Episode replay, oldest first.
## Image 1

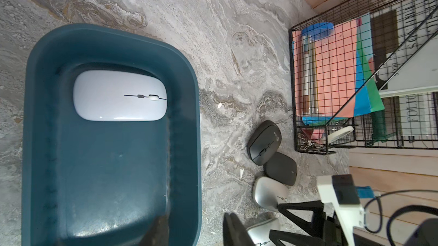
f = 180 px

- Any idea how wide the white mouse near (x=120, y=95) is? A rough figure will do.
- About 6 cm.
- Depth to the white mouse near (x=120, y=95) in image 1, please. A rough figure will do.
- About 22 cm.
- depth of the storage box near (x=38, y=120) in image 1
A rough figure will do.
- About 16 cm.
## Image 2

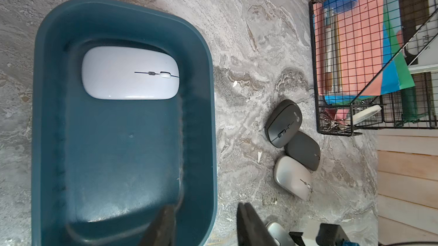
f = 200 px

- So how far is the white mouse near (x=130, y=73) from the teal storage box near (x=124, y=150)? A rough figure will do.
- About 9 cm.
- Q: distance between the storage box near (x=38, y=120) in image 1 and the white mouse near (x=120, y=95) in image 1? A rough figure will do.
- About 8 cm.
